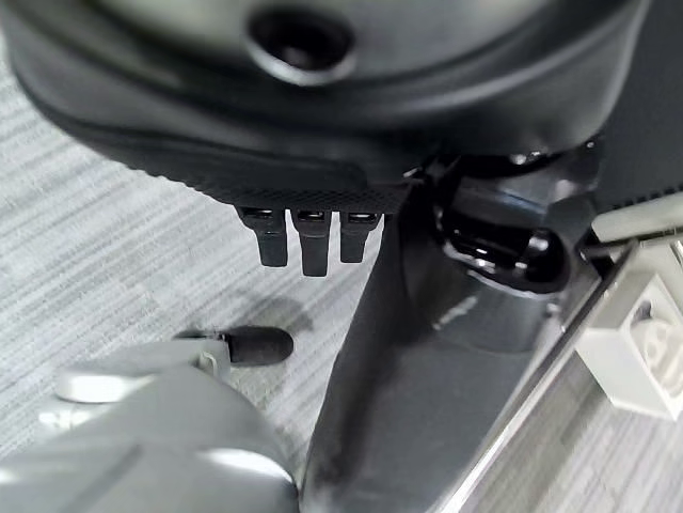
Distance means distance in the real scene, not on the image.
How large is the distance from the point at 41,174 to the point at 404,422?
696 millimetres

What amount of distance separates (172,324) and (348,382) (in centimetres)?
54.7

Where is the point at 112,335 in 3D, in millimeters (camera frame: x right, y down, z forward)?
(-396, 107, 525)

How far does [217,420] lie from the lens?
0.545 feet

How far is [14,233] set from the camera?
0.496m

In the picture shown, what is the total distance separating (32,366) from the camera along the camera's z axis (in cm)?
49.1

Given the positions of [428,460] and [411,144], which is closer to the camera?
[411,144]

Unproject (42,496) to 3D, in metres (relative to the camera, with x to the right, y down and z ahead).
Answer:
(-0.100, 0.072, 0.099)

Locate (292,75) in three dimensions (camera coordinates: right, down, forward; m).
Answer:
(-0.010, -0.030, 0.051)

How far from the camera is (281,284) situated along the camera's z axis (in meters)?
0.592

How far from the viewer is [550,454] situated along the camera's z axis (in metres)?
0.655

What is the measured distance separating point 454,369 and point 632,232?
2.483ft

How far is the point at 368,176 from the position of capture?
68 millimetres

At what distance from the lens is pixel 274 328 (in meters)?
0.572

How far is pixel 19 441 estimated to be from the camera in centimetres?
47.5

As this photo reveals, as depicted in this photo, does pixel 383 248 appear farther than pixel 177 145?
Yes

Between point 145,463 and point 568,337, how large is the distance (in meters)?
0.607

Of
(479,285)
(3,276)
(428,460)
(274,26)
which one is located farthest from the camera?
(3,276)

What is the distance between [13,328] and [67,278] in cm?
10.3

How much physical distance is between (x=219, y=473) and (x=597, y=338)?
0.697 meters

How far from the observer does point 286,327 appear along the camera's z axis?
1.942 ft

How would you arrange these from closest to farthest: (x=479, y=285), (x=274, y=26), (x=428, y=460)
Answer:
(x=274, y=26)
(x=479, y=285)
(x=428, y=460)

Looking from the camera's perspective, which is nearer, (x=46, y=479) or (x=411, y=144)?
(x=411, y=144)
